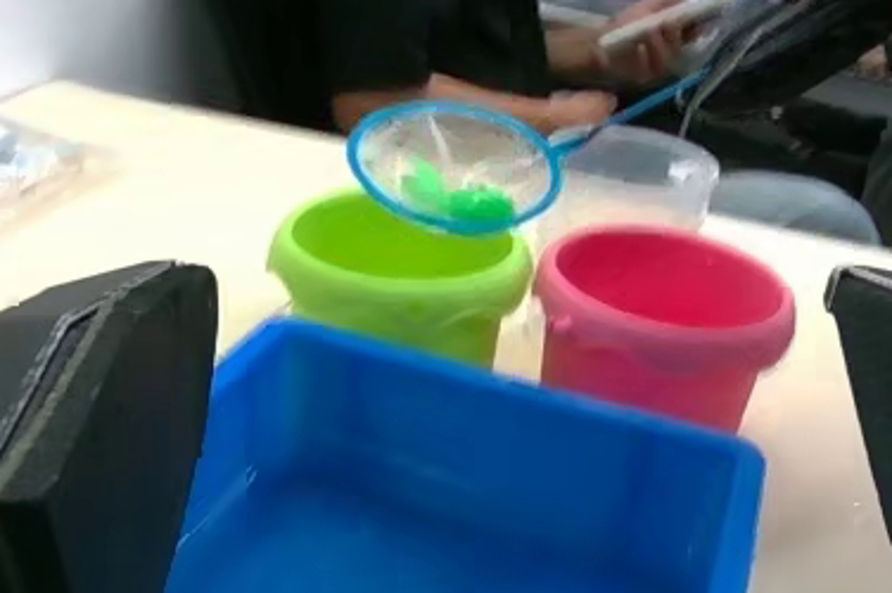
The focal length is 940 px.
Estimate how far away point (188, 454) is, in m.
0.089
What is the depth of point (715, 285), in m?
0.414
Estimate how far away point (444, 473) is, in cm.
36.1
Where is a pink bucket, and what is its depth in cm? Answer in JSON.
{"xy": [651, 349], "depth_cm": 36.8}
